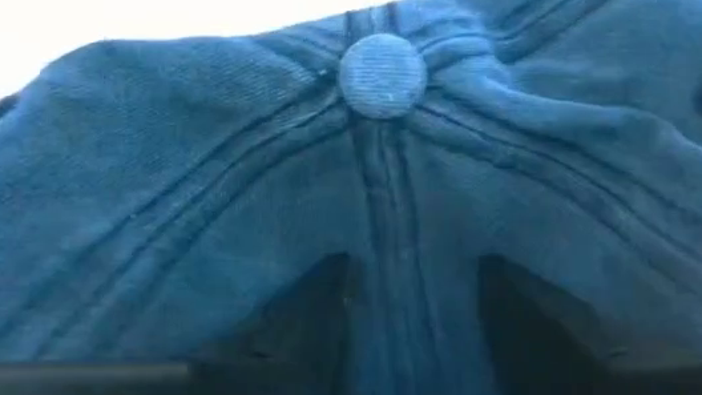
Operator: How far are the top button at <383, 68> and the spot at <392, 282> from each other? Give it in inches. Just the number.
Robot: 2.0
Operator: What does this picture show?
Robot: A close-up of a blue fabric cap with stitched seams meeting at a round button, with two dark gripper fingers at the bottom edge against a bright white background.
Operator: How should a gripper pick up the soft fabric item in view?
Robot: Gently pinch a fold of fabric.
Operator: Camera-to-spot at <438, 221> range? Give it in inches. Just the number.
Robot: 4.0
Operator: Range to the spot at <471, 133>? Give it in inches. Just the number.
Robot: 4.0
